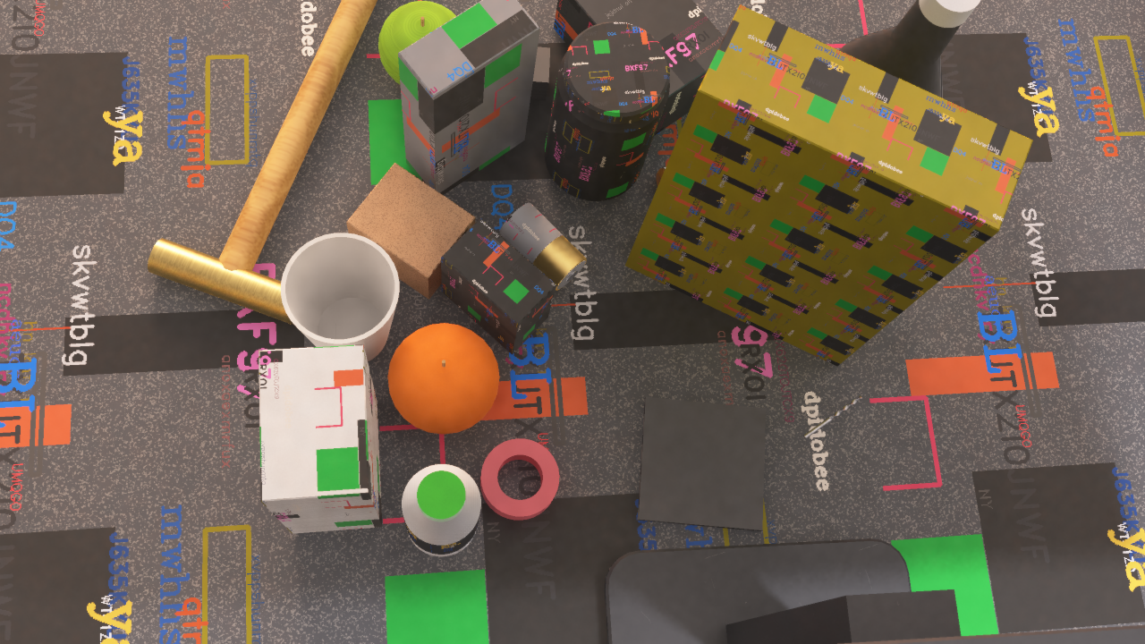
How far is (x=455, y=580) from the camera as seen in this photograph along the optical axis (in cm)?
85.4

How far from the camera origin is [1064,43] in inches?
40.58

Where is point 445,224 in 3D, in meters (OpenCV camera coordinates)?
(-0.091, -0.069, 0.876)

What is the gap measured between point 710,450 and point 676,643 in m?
0.140

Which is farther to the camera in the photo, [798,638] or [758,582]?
[758,582]

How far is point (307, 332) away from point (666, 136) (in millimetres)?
340

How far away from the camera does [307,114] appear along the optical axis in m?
0.918

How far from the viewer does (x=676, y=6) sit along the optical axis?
92.7 centimetres

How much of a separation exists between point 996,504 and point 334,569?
48.4 centimetres

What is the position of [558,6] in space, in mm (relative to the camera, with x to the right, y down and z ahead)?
(-11, -245, 953)

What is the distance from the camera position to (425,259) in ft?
2.844

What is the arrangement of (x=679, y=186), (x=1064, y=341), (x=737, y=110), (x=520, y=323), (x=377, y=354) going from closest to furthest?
(x=737, y=110) < (x=679, y=186) < (x=520, y=323) < (x=377, y=354) < (x=1064, y=341)

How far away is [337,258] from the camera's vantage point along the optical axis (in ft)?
2.759

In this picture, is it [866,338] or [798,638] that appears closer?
[798,638]

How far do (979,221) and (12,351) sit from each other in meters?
0.656

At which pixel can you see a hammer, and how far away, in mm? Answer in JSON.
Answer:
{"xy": [269, 183], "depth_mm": 898}

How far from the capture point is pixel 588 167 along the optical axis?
2.902ft

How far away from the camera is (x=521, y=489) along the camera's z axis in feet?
2.877
